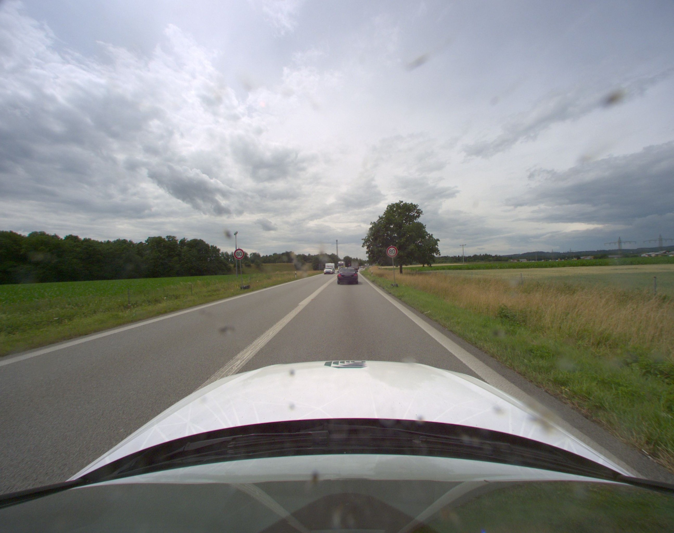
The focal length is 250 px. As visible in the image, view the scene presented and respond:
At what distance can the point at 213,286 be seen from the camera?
2762 cm

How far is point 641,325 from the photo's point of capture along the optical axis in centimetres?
515

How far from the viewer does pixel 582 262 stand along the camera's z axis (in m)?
48.2

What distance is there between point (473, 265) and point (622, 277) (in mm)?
37765

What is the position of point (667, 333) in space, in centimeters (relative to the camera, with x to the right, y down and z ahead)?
(656, 135, 507)

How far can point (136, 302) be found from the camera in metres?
14.3

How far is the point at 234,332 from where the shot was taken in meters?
6.03

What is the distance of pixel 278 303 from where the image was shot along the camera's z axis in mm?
10839

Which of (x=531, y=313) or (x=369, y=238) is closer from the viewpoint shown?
(x=531, y=313)

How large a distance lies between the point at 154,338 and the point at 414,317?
258 inches

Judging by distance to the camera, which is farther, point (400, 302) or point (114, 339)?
point (400, 302)

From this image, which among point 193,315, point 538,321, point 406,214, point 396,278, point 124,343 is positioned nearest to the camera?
point 124,343

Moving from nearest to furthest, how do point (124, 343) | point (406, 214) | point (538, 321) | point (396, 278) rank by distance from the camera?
point (124, 343) < point (538, 321) < point (396, 278) < point (406, 214)

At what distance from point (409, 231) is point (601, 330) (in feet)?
105

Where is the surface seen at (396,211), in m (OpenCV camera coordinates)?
(8.84, -8.49, 40.67)

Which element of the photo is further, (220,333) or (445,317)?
(445,317)

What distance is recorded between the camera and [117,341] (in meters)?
5.57

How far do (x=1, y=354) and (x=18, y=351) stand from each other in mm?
201

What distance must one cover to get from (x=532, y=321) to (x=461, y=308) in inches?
109

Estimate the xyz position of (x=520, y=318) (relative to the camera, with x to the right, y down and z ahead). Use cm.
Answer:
(502, 148, 706)

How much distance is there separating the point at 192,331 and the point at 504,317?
8561 mm

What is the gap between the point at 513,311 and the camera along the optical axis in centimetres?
746

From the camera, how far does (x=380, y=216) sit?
3865 cm
